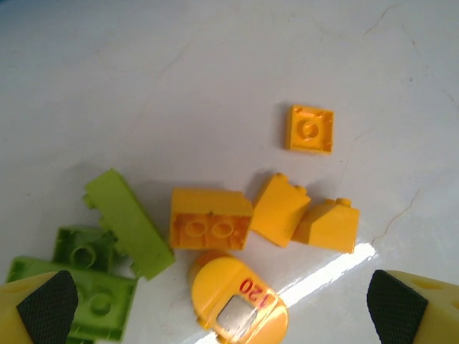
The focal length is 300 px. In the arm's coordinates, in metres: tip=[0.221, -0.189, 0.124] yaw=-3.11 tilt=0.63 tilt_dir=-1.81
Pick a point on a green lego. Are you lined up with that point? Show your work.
Green lego: pixel (109, 194)
Spot straight below the gripper: (190, 252)
Offset right in the picture ≈ -0.047 m
Offset up in the picture ≈ 0.035 m
Picture right, in the arm's axes = (cos(yaw), sin(yaw)) = (cos(-3.11), sin(-3.11)) = (-1.000, -0.032)
Picture up, in the arm's axes = (-sin(yaw), cos(yaw)) = (0.032, -1.000)
Move = offset right × picture right + offset up × picture up = -0.047 × (-1.000, -0.032) + 0.035 × (0.032, -1.000) = (0.048, -0.033) m
Target = tip + move = (0.221, -0.189) + (0.048, -0.033) = (0.269, -0.222) m
Length of the move = √(0.048² + (-0.033)²) = 0.058 m
Lined up (within 0.02 m)? 0.058 ≥ 0.02, so no
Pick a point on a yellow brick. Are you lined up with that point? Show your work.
Yellow brick: pixel (280, 203)
Spot straight below the gripper: (190, 252)
Offset right in the picture ≈ 0.058 m
Offset up in the picture ≈ 0.031 m
Picture right, in the arm's axes = (cos(yaw), sin(yaw)) = (cos(-3.11), sin(-3.11)) = (-1.000, -0.032)
Picture up, in the arm's axes = (-sin(yaw), cos(yaw)) = (0.032, -1.000)
Move = offset right × picture right + offset up × picture up = 0.058 × (-1.000, -0.032) + 0.031 × (0.032, -1.000) = (-0.057, -0.033) m
Target = tip + move = (0.221, -0.189) + (-0.057, -0.033) = (0.164, -0.222) m
Length of the move = √((-0.057)² + (-0.033)²) = 0.066 m
Lined up (within 0.02 m)? 0.066 ≥ 0.02, so no
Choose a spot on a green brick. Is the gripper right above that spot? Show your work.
Green brick: pixel (85, 247)
Spot straight below the gripper: (190, 252)
Offset right in the picture ≈ -0.061 m
Offset up in the picture ≈ 0.007 m
Picture right, in the arm's axes = (cos(yaw), sin(yaw)) = (cos(-3.11), sin(-3.11)) = (-1.000, -0.032)
Picture up, in the arm's axes = (-sin(yaw), cos(yaw)) = (0.032, -1.000)
Move = offset right × picture right + offset up × picture up = -0.061 × (-1.000, -0.032) + 0.007 × (0.032, -1.000) = (0.061, -0.005) m
Target = tip + move = (0.221, -0.189) + (0.061, -0.005) = (0.282, -0.194) m
Length of the move = √(0.061² + (-0.005)²) = 0.061 m
Lined up (within 0.02 m)? 0.061 ≥ 0.02, so no
